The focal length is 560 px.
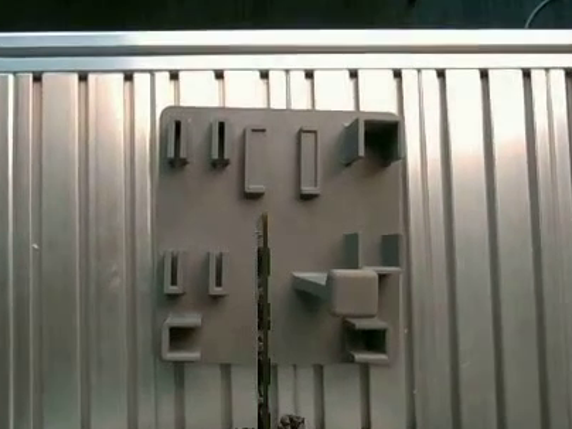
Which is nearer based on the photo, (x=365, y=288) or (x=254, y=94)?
(x=365, y=288)

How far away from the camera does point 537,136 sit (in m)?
0.52

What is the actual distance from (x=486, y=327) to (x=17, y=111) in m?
0.45

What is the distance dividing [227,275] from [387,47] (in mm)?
249

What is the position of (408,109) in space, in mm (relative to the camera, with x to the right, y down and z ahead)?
(107, -92, 509)

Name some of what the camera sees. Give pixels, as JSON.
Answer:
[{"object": "ram", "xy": [265, 299]}]

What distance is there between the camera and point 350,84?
50.8 cm

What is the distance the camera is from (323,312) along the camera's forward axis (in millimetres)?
478

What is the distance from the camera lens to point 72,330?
453 mm

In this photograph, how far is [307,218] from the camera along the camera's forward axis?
0.48 m

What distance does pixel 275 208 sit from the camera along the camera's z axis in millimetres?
478

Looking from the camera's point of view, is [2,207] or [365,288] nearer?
[365,288]

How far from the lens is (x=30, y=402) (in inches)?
17.41

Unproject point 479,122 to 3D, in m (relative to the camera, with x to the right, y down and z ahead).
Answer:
(0.170, -0.082, 0.518)

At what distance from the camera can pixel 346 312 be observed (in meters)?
0.34

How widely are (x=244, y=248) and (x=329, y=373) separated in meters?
0.13

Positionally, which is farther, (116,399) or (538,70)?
(538,70)

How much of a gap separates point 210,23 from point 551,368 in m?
1.08
